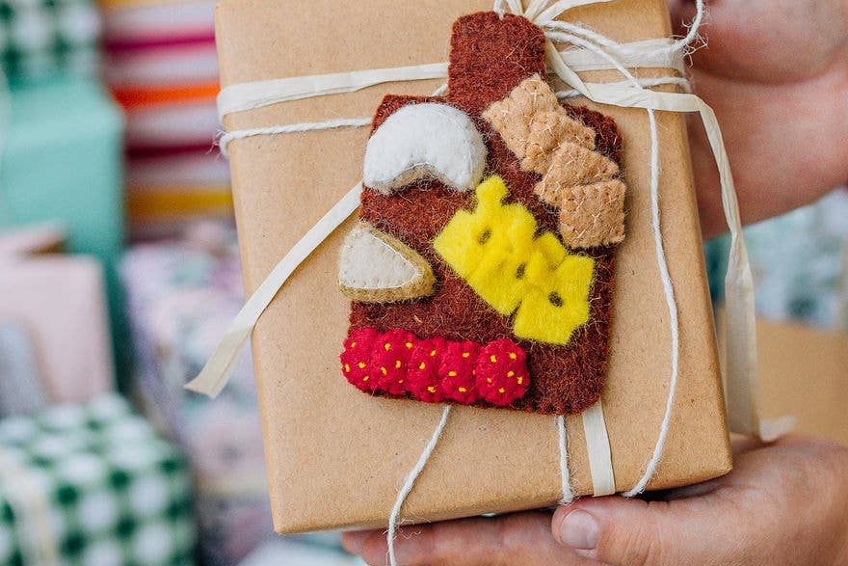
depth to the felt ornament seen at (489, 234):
62.2 cm
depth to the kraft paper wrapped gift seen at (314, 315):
63.6 cm
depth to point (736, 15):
74.1 cm
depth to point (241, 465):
99.6 cm
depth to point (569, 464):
63.8 cm
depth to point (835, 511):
69.0 cm
